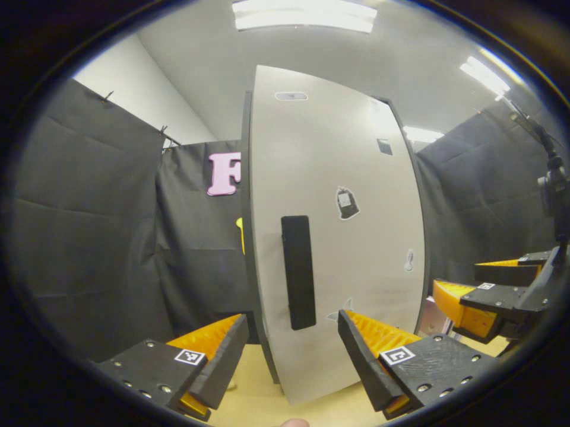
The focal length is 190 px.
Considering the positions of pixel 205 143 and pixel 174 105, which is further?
pixel 174 105

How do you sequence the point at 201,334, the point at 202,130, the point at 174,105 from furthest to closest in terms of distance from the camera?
the point at 202,130 > the point at 174,105 > the point at 201,334

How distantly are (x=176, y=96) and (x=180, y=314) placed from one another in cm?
265.2

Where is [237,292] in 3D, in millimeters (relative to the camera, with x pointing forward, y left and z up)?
(929, 261, -483)

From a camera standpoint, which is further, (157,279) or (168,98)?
(168,98)

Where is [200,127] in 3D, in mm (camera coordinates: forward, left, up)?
(2412, 1287, 1477)

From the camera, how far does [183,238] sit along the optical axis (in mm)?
976

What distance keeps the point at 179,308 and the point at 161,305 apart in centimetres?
10.7

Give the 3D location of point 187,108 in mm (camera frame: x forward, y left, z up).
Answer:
(2021, 1376, 1664)

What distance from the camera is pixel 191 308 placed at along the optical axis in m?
0.854

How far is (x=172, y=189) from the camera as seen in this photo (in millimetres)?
1058

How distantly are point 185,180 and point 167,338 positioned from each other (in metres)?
1.128

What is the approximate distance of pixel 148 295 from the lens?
0.729 metres

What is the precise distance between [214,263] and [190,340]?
959 millimetres

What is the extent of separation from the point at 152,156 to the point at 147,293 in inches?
38.45

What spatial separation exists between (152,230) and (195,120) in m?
2.181

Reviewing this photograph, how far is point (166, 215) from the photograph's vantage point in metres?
0.994

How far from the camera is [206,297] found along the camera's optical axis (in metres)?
0.890

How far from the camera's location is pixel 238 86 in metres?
1.825

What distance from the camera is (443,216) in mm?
804

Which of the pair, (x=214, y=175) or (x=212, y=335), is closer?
(x=212, y=335)

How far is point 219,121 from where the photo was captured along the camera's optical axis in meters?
2.516

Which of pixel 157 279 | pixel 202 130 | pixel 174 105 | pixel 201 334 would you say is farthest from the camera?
pixel 202 130
